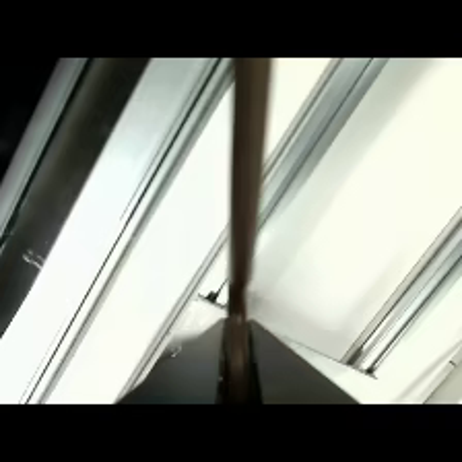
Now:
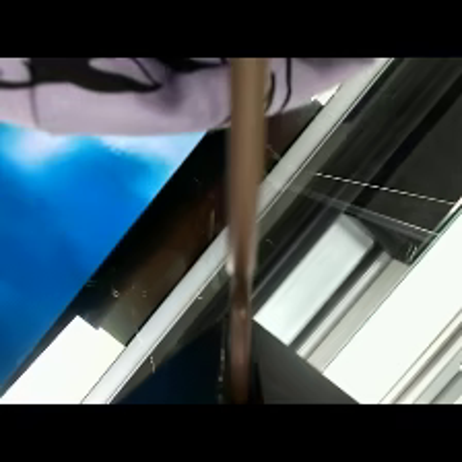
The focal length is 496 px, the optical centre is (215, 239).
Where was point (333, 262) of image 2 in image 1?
out of view
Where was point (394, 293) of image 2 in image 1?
out of view
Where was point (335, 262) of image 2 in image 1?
out of view
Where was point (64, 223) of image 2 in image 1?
out of view
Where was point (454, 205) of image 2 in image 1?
out of view
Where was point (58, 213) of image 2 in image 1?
out of view
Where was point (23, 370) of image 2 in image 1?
out of view
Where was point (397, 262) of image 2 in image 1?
out of view
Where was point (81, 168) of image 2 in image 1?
out of view
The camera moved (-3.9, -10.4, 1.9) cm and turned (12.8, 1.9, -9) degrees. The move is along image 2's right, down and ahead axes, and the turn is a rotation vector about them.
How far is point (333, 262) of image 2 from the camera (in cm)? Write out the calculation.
Match in image 1: out of view, so can't triangulate
Depth by eye: about 26.8 cm
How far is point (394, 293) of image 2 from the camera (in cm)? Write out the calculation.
Match in image 1: out of view, so can't triangulate
Depth by eye: about 26.4 cm
